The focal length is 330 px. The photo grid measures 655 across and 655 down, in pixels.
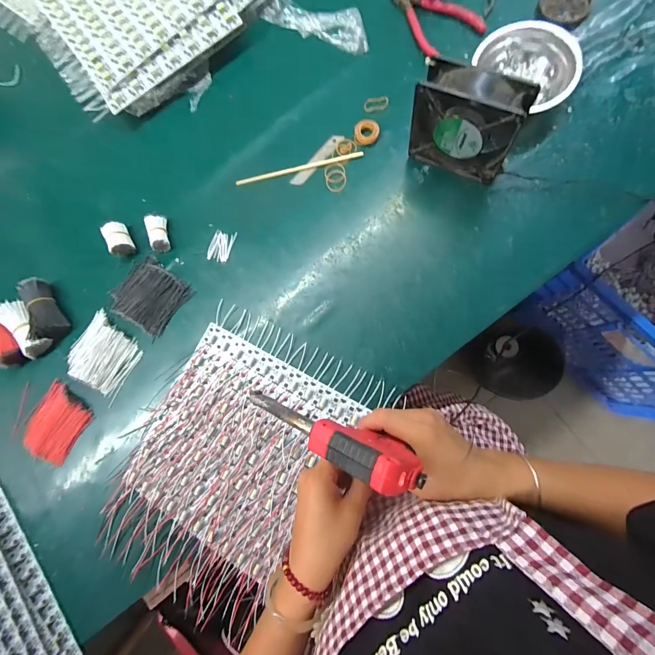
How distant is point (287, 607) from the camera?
0.297 metres

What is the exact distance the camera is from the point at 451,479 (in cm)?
29.5

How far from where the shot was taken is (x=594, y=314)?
2.508 ft

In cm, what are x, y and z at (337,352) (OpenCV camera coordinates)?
(1.3, 3.3, 43.7)

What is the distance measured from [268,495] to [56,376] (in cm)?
38.2

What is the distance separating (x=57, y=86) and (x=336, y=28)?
1.598 feet

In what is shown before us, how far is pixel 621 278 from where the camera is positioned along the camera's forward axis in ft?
3.223

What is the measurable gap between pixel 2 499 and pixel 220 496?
34.1 cm

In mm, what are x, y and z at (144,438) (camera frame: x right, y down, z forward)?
(-251, 152, 456)

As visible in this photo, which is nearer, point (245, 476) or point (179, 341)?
point (245, 476)

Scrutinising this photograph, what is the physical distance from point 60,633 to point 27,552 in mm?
113

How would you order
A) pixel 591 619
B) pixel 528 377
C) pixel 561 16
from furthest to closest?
pixel 528 377 > pixel 561 16 > pixel 591 619

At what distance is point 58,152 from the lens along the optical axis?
0.556m

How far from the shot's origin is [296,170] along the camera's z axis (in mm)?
491

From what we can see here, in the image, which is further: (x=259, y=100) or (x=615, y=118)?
(x=259, y=100)

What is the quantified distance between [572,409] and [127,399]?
1.123m

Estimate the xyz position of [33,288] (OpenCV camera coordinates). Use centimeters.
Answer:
(-44.7, -5.9, 50.4)

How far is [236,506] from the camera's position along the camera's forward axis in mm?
415

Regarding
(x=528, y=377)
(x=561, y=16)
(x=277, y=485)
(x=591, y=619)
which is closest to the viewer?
(x=591, y=619)

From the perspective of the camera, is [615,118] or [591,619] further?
[615,118]

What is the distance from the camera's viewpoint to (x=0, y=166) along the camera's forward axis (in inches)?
22.11

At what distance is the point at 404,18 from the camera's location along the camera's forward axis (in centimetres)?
49.6

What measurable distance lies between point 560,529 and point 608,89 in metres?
0.544
